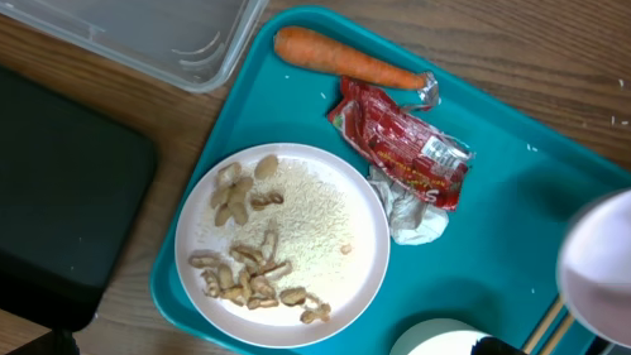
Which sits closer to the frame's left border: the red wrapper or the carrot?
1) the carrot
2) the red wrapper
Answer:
1
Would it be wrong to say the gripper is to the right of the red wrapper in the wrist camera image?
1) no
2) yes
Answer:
2
